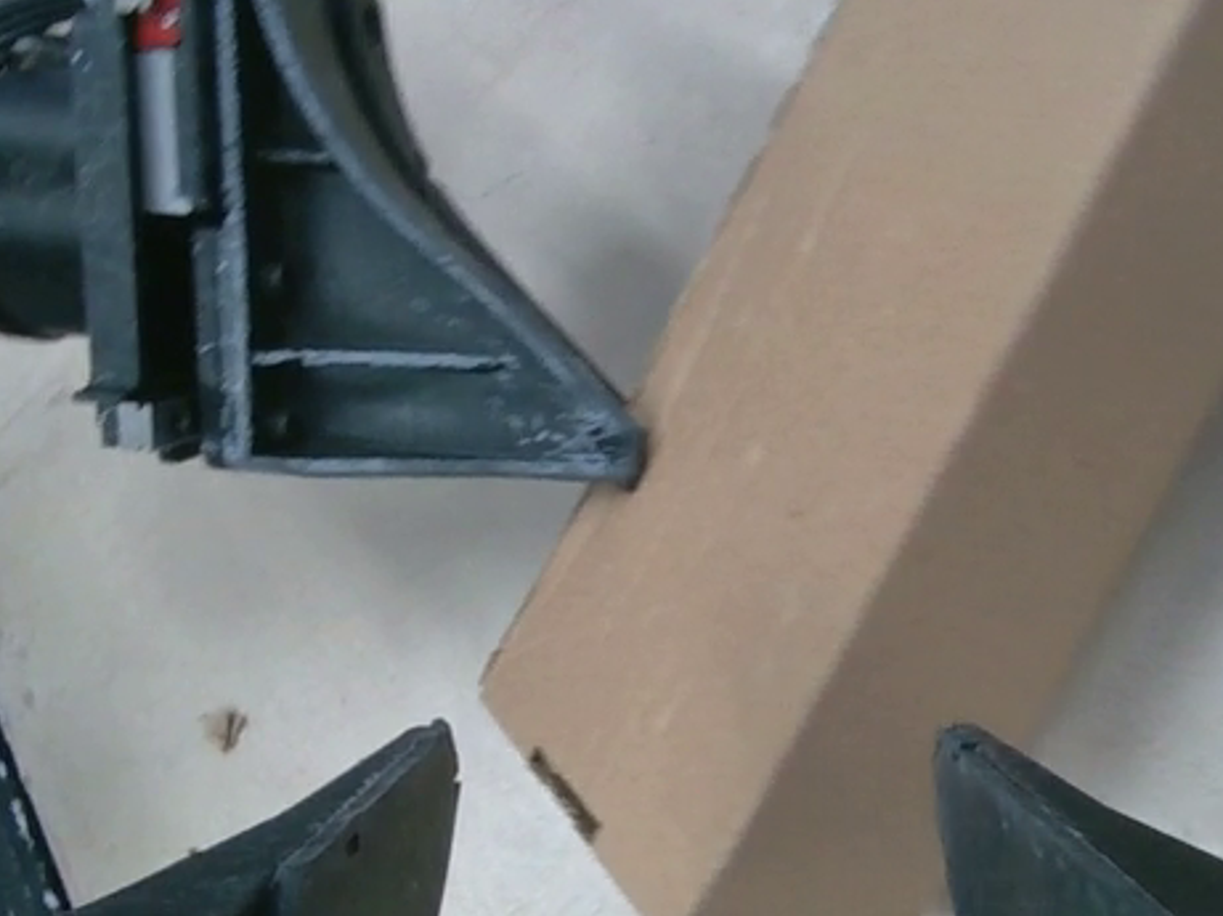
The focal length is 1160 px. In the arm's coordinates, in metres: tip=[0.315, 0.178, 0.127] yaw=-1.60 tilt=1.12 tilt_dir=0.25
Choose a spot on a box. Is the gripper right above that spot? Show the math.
Box: pixel (1022, 219)
Where the gripper would land: (827, 729)
Gap right in the picture ~ 0.037 m
Gap up in the picture ~ 0.079 m
Picture right, in the arm's axes = (cos(yaw), sin(yaw)) = (cos(-1.60), sin(-1.60)) = (-0.029, -1.000)
Picture up, in the arm's axes = (-sin(yaw), cos(yaw)) = (1.000, -0.029)
Move = gap right * picture right + gap up * picture up = 0.037 * (-0.029, -1.000) + 0.079 * (1.000, -0.029) = (0.078, -0.039) m
New position = tip + move = (0.315, 0.178) + (0.078, -0.039) = (0.393, 0.139) m
Distance to move = sqrt(0.078**2 + (-0.039)**2) = 0.087 m
Lined up (within 0.02 m)? 0.087 >= 0.02, so no
